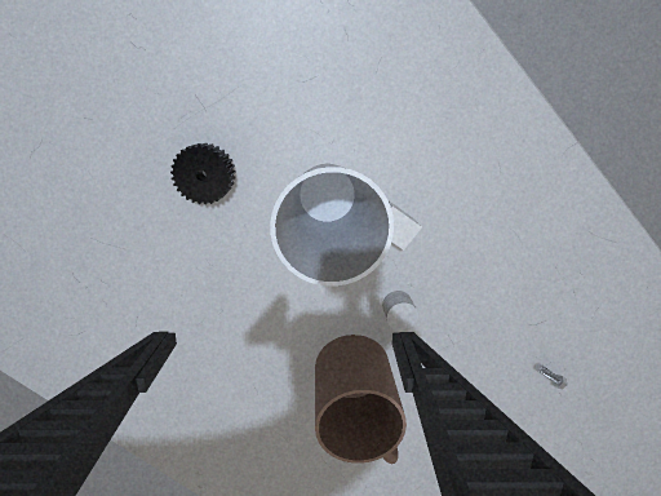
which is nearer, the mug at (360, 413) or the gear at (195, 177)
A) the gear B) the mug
A
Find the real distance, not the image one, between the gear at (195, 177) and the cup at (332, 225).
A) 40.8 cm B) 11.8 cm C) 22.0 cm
B
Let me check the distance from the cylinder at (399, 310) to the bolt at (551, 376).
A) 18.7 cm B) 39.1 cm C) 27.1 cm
A
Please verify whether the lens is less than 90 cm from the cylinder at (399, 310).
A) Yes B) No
A
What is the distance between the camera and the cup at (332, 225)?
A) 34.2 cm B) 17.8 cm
A
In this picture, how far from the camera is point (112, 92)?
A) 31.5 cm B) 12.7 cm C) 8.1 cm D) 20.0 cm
A
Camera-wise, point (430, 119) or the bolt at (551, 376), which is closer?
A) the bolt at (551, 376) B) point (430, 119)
B
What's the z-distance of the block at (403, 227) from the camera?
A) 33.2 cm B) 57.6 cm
A
